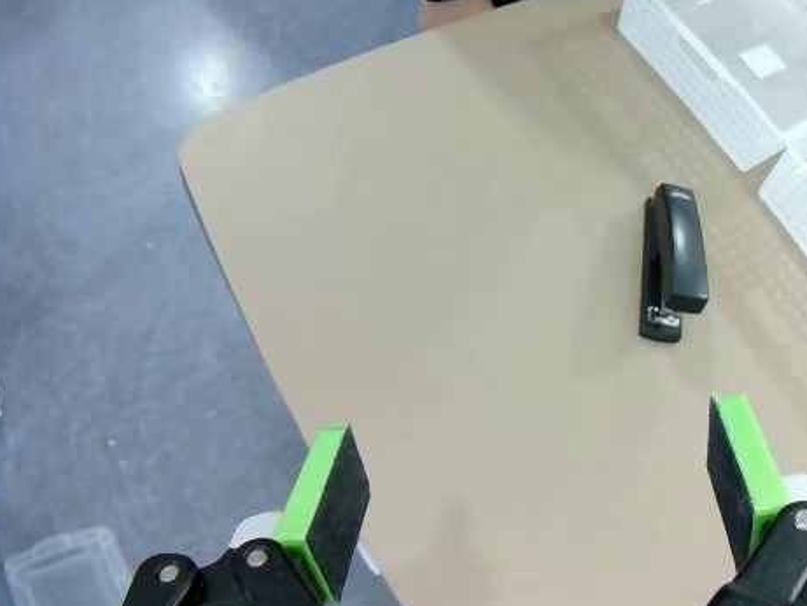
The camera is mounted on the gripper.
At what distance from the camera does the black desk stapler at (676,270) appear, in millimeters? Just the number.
422
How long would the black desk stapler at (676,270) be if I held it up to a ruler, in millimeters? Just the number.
118
